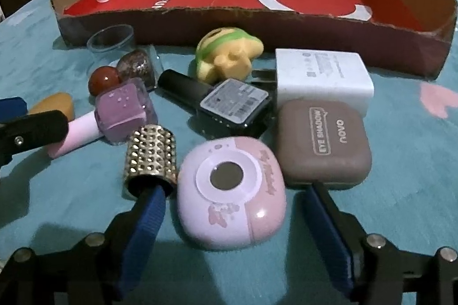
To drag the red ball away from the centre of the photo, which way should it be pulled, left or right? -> Left
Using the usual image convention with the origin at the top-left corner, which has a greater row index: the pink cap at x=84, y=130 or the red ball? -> The pink cap
